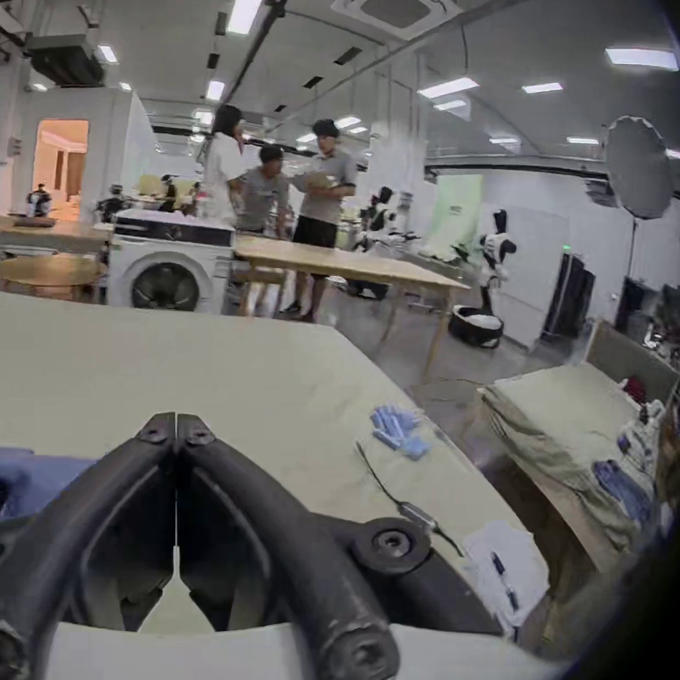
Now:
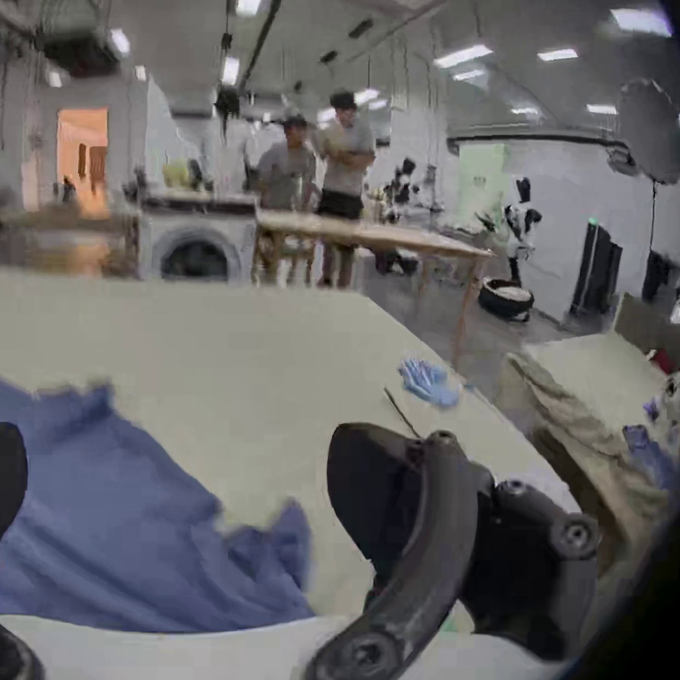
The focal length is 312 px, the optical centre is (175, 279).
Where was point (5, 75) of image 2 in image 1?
out of view
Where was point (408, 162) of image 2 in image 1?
[386, 190]
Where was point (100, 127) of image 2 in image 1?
[80, 139]
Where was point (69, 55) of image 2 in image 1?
[56, 63]
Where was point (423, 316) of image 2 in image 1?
[391, 342]
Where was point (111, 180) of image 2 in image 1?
[87, 193]
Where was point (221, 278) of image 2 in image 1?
[192, 303]
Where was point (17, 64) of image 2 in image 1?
[3, 68]
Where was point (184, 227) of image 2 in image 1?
[157, 250]
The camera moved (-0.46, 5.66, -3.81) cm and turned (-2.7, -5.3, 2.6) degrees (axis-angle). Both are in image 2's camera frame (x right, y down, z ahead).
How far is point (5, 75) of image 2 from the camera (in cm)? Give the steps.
Match in image 1: out of view, so can't triangulate
Depth by eye ~ 487.9 cm
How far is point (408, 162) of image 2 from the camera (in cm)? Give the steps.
Match in image 1: (386, 190)
Lens distortion: too large to triangulate
Depth by eye ~ 322.1 cm
